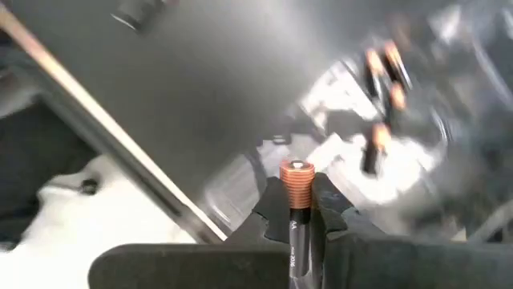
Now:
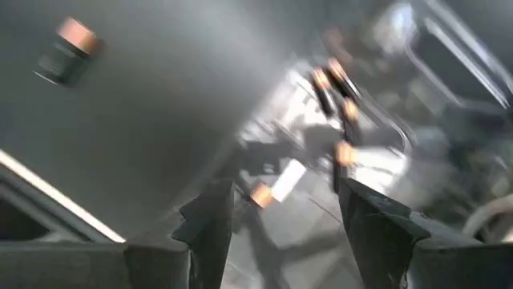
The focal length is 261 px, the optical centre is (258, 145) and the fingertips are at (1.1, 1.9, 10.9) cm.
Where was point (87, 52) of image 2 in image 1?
[164, 2]
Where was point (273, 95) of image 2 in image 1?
[323, 72]
